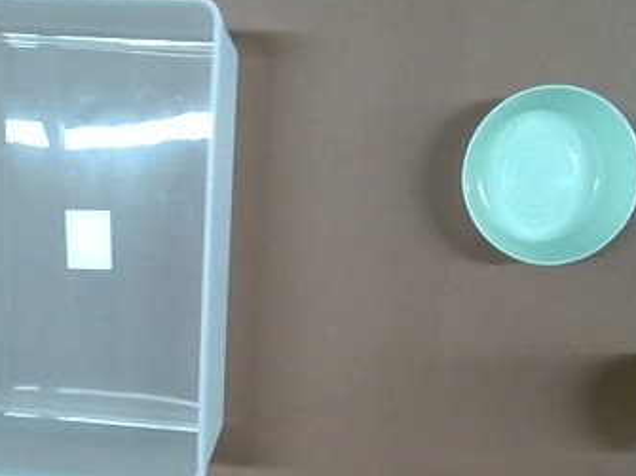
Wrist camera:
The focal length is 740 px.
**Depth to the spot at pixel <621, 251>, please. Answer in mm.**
542 millimetres

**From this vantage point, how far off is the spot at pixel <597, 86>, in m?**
0.535 metres

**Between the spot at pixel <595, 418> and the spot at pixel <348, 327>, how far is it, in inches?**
8.0 inches

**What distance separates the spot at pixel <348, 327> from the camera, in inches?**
22.1 inches

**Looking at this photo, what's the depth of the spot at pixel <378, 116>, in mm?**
549 millimetres

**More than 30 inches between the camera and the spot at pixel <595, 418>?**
Nope

